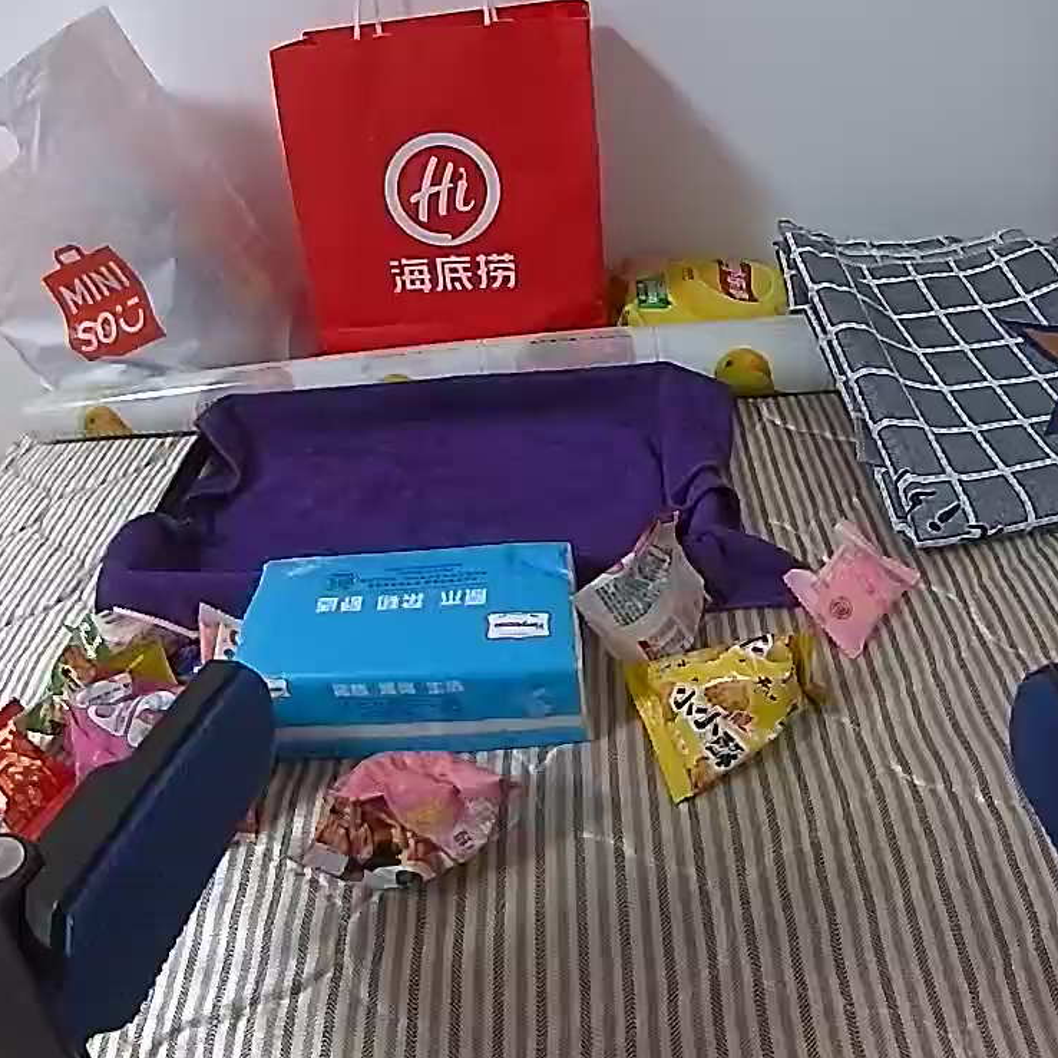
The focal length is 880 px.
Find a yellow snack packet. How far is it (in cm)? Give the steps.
Pixel: (718, 706)
Endpoints: (648, 734), (809, 700)
Span in the image = √((809 - 648)² + (734 - 700)²) = 165 px
Actual span ≈ 7.1 cm
Depth = focal length × actual span / span in the image = 880 × 7.1 / 165 = 37.9 cm
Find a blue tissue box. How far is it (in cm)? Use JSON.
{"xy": [448, 647], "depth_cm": 35.3}
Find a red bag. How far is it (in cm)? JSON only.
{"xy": [440, 142], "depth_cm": 58.3}
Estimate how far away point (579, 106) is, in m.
0.568
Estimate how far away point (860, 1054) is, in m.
0.245
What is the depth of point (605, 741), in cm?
37.9
